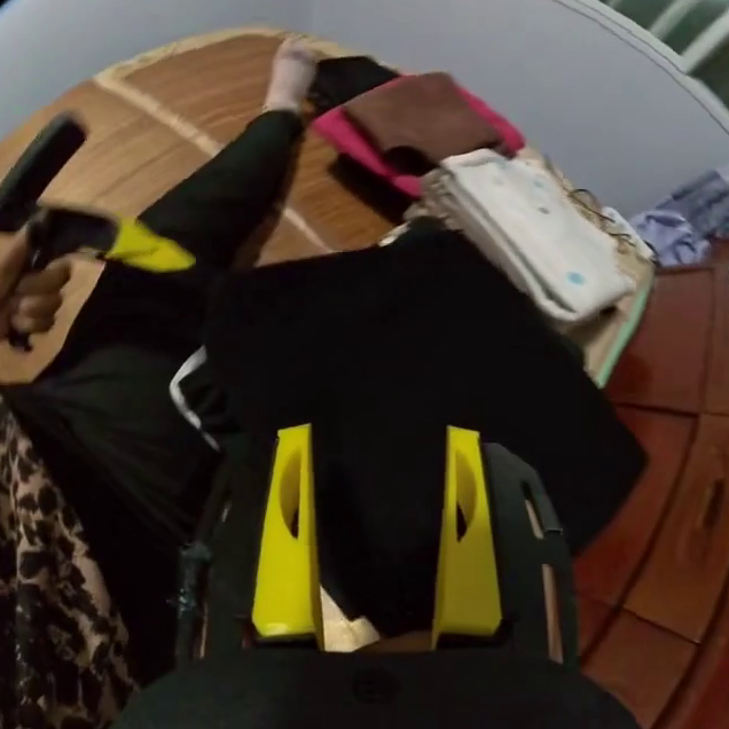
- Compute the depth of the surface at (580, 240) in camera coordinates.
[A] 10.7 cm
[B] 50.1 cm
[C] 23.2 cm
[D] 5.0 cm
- [B] 50.1 cm
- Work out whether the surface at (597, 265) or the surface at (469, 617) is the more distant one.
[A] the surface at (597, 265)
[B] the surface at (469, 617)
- [A] the surface at (597, 265)
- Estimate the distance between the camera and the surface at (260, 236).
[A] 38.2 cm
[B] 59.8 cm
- [B] 59.8 cm
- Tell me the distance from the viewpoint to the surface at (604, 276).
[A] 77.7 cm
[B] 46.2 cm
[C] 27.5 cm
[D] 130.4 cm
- [B] 46.2 cm
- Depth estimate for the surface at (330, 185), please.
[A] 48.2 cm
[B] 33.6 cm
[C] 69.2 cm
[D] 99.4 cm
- [C] 69.2 cm
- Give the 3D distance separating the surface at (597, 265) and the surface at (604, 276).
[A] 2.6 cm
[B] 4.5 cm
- [A] 2.6 cm
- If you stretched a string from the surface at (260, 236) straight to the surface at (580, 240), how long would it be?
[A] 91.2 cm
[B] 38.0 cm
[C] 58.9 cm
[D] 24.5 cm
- [C] 58.9 cm
